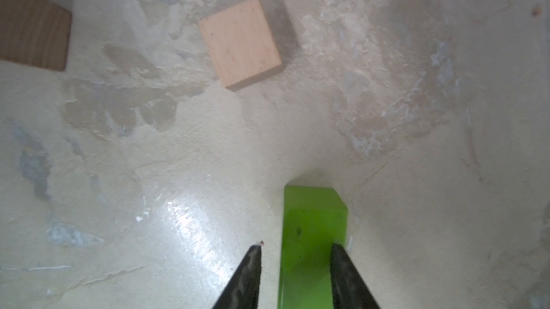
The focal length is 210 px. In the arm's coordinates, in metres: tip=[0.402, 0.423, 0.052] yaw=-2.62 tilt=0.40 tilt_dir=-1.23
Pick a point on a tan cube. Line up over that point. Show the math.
Tan cube: at (240, 42)
Going straight down, the gripper lands at: (293, 260)
Error right in the picture ~ -0.022 m
Error up in the picture ~ 0.091 m
Picture right, in the arm's axes = (cos(yaw), sin(yaw)) = (cos(-2.62), sin(-2.62)) = (-0.867, -0.498)
Picture up, in the arm's axes = (-sin(yaw), cos(yaw)) = (0.498, -0.867)
Move = error right * picture right + error up * picture up = -0.022 * (-0.867, -0.498) + 0.091 * (0.498, -0.867) = (0.064, -0.068) m
Target = tip + move = (0.402, 0.423) + (0.064, -0.068) = (0.466, 0.355) m
Length of the move = sqrt(0.064**2 + (-0.068)**2) = 0.093 m
Lined up before the move (within 0.02 m)? 0.093 >= 0.02, so no
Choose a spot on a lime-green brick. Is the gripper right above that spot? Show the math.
Lime-green brick: at (311, 215)
Going straight down, the gripper lands at: (293, 260)
Error right in the picture ~ 0.008 m
Error up in the picture ~ 0.020 m
Picture right, in the arm's axes = (cos(yaw), sin(yaw)) = (cos(-2.62), sin(-2.62)) = (-0.867, -0.498)
Picture up, in the arm's axes = (-sin(yaw), cos(yaw)) = (0.498, -0.867)
Move = error right * picture right + error up * picture up = 0.008 * (-0.867, -0.498) + 0.020 * (0.498, -0.867) = (0.003, -0.021) m
Target = tip + move = (0.402, 0.423) + (0.003, -0.021) = (0.405, 0.402) m
Length of the move = sqrt(0.003**2 + (-0.021)**2) = 0.021 m
Lined up (within 0.02 m)? 0.021 >= 0.02, so no
